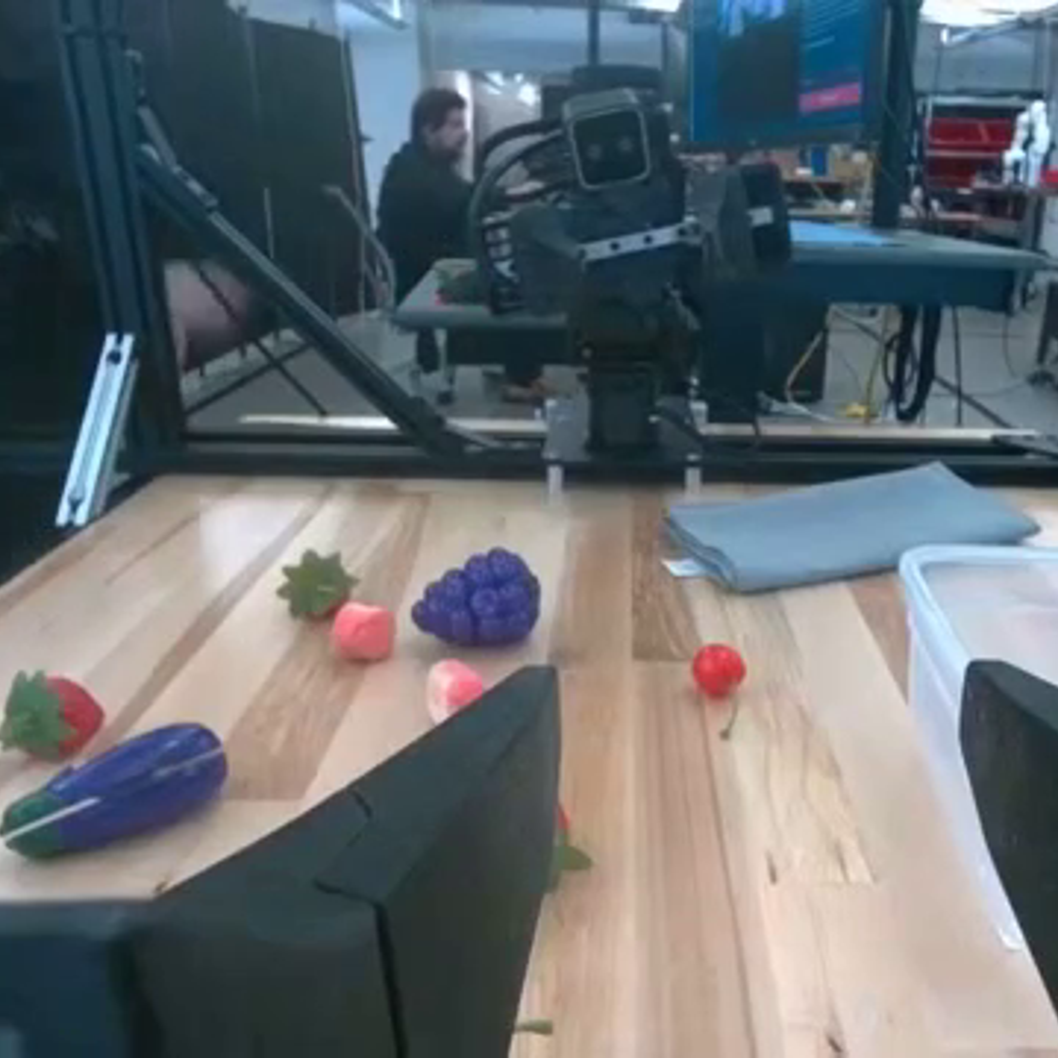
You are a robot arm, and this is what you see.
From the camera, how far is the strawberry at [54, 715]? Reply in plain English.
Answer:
Roughly 0.389m from the viewpoint.
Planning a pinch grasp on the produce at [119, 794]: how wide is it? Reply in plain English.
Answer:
Maybe 0.033m.
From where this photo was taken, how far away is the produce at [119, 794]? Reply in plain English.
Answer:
Somewhere near 0.343m.
